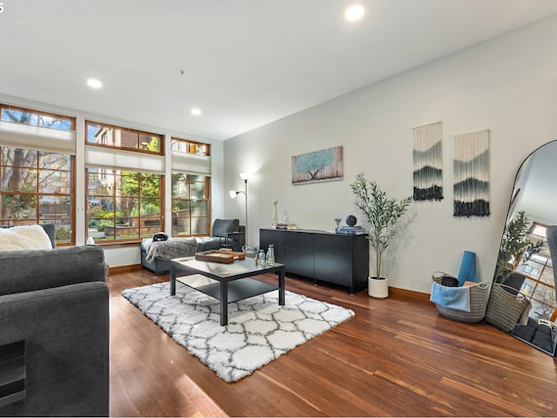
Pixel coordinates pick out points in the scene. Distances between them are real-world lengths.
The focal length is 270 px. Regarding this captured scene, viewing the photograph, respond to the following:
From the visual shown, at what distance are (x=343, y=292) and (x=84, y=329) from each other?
299 centimetres

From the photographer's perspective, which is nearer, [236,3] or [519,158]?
[236,3]

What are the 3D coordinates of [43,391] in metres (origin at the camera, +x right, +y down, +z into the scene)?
(-0.95, 0.73, 1.05)

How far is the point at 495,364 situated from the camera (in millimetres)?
1892

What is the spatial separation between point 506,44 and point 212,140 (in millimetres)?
5215

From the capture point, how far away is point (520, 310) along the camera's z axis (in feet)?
7.68

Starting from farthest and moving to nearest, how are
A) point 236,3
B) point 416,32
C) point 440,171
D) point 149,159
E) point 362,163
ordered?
1. point 149,159
2. point 362,163
3. point 440,171
4. point 416,32
5. point 236,3

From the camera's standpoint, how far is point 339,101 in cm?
409

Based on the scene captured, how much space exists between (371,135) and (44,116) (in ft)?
16.7

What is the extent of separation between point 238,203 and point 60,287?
493cm

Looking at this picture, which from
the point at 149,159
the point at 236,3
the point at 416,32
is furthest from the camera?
the point at 149,159

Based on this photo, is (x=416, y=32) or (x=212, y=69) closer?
(x=416, y=32)

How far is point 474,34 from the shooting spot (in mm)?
2710

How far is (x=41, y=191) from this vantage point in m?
4.15

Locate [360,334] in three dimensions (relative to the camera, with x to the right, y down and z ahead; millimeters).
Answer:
(710, 1087, 2332)

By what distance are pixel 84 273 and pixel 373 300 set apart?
2.98m

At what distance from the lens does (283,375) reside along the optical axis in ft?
5.72

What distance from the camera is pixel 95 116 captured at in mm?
4576

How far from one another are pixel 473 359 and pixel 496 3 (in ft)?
9.47

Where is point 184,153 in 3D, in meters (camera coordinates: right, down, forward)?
(-2.07, -1.23, 5.79)

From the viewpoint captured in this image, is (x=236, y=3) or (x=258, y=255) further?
(x=258, y=255)

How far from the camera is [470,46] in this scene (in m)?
2.91

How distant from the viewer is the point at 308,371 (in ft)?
5.87
